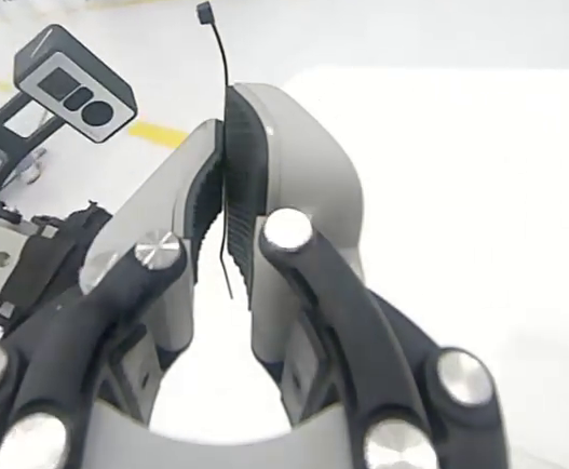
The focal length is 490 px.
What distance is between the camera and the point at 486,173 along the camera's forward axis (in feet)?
1.582

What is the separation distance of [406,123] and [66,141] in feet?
8.226

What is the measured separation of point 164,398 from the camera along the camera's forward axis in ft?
1.537

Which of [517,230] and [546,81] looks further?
[546,81]

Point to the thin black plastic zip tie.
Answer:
(205, 13)

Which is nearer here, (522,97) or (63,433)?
(63,433)

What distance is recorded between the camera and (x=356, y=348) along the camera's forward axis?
0.076m

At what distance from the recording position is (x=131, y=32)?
3.487 metres

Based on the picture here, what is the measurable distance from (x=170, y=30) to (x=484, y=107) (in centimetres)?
310.1

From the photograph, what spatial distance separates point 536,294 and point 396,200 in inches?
5.80

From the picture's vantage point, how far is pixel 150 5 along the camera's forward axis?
374.5 cm

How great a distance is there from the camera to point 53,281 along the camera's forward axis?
0.171 m

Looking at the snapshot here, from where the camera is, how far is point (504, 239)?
0.436m

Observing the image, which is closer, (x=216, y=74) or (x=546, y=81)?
(x=546, y=81)

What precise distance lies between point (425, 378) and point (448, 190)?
0.437 m

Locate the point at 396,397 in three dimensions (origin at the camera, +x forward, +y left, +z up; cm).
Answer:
(7.2, -1.4, -1.9)

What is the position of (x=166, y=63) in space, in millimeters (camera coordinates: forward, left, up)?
(2773, 732, 1065)

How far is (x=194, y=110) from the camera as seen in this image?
7.327 feet
